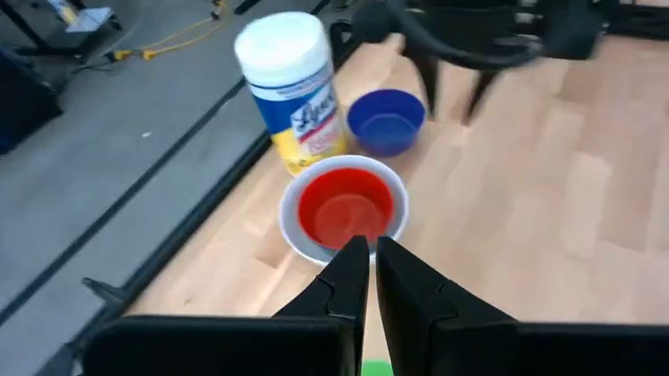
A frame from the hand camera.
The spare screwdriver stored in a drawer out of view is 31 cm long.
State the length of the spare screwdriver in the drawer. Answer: 31 cm
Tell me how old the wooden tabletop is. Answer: I can't tell the tabletop's age from a photo.
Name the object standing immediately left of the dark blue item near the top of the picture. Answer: A Lysol canister
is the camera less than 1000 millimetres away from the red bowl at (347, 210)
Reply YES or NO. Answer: YES
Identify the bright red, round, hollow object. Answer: A red bowl
